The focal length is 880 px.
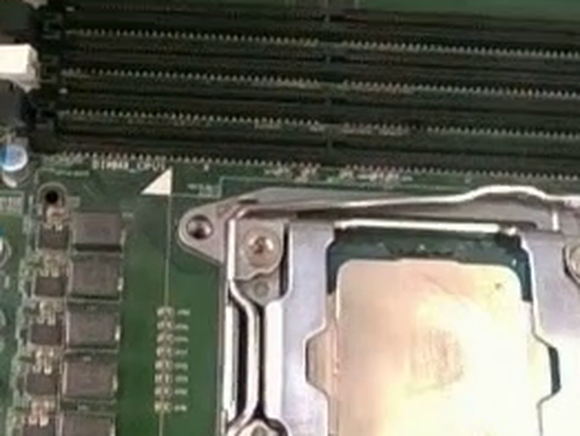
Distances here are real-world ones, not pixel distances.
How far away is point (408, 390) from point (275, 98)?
0.068 meters

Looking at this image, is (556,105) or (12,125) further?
(556,105)

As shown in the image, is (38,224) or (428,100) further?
(428,100)

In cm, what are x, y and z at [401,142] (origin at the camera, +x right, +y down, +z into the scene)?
(2.4, -1.7, 19.9)

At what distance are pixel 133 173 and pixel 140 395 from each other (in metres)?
0.048

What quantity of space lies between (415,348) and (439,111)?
5.5 centimetres

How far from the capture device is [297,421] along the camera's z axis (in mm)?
175

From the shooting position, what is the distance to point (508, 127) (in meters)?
0.205

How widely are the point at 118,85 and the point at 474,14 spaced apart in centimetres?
8.4

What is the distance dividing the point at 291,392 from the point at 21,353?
0.181ft

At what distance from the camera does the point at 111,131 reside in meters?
0.188

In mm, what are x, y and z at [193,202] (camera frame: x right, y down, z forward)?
(-21, -3, 190)

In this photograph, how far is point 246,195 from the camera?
19.2 centimetres

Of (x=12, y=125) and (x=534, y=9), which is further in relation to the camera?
(x=534, y=9)

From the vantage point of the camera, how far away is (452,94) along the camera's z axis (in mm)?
207

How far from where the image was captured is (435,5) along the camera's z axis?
212 millimetres

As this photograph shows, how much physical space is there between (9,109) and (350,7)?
0.083 meters

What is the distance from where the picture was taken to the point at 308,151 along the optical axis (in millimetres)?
194

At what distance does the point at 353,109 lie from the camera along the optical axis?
19.9cm

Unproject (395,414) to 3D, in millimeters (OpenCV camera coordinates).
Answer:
(20, 38, 177)

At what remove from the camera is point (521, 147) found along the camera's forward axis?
0.203 meters
